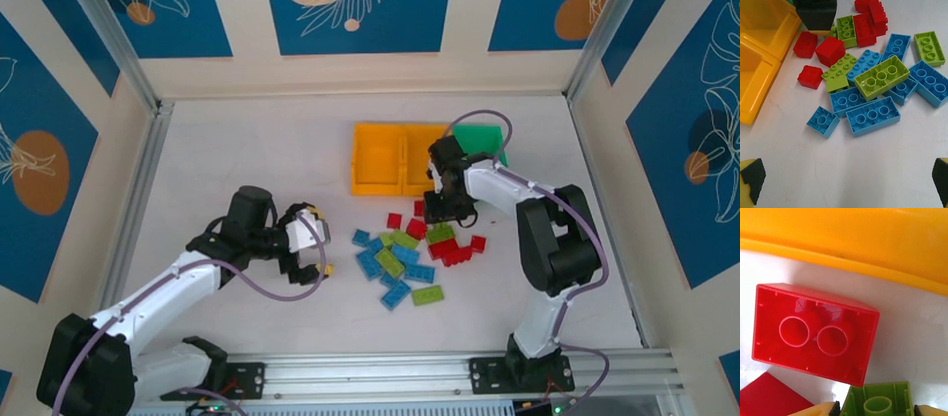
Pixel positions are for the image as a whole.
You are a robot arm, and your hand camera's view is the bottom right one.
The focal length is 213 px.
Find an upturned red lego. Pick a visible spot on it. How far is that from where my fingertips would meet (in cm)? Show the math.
Where the fingertips would meet: pixel (877, 413), depth ≈ 9.4 cm
Upturned red lego: pixel (813, 334), depth ≈ 8.5 cm
Forward = object depth - fingertip depth = 8.5 - 9.4 = -0.9 cm
Right of the fingertips ≈ -2.6 cm
Down from the fingertips ≈ -3.5 cm
Straight-line distance = √(forward² + right² + down²) = √((-0.9)² + (-2.6)² + (-3.5)²) = 4.5 cm
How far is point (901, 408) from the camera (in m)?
0.105
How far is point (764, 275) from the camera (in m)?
0.102
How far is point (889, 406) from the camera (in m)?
0.094
